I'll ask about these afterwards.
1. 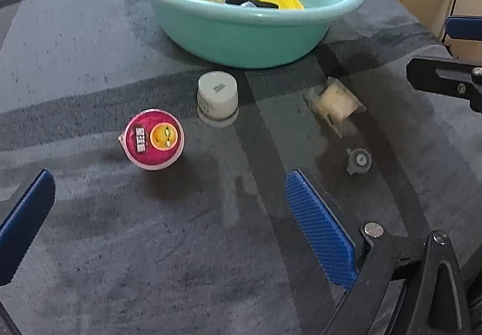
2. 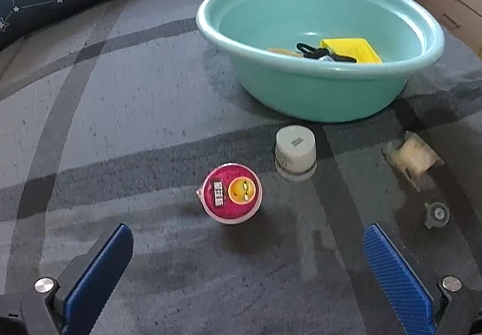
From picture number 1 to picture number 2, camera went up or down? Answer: up
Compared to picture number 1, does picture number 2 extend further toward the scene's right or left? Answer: left
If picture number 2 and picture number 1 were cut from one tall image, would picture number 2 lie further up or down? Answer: up
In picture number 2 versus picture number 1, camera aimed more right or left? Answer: left
